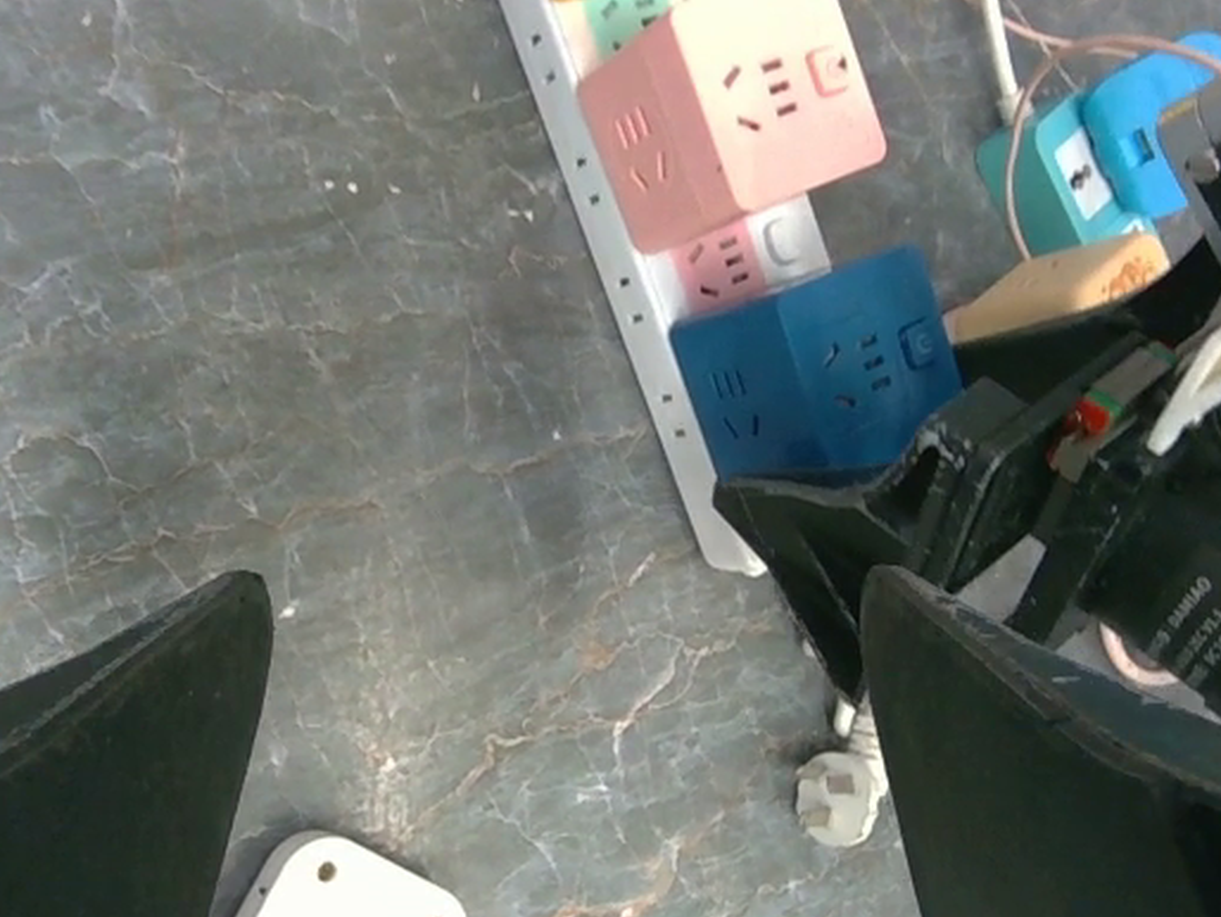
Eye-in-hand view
**open gripper how much for the pink cube at pixel [730, 105]? I need it in centimeters.**
8.1 cm

**Give the depth of the white power strip at pixel [547, 22] relative to the camera. I need it in centimeters.**
32.3 cm

